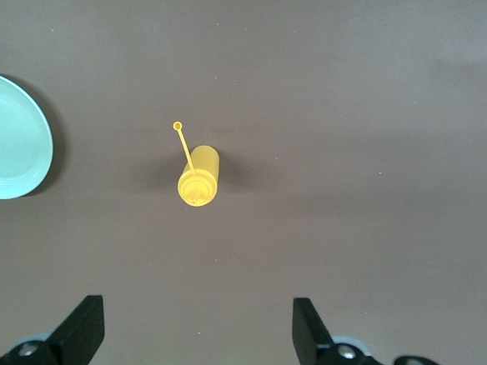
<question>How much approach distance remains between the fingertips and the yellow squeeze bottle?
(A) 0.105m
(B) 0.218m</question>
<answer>B</answer>
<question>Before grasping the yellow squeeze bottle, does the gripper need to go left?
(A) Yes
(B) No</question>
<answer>A</answer>
